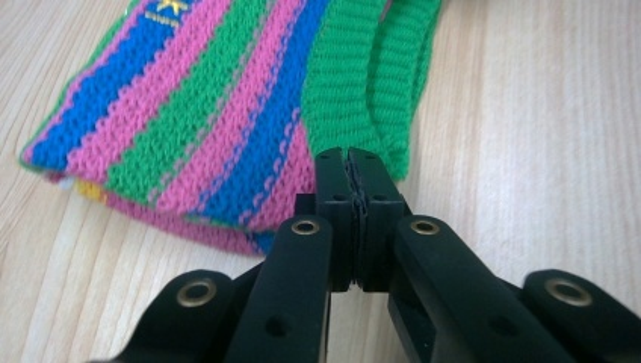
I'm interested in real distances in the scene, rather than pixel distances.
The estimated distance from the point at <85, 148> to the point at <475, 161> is 5.3 inches.
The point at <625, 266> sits 3.7 inches from the camera.
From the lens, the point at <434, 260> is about 2.5 inches away.
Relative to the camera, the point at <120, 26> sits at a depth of 5.0 inches.
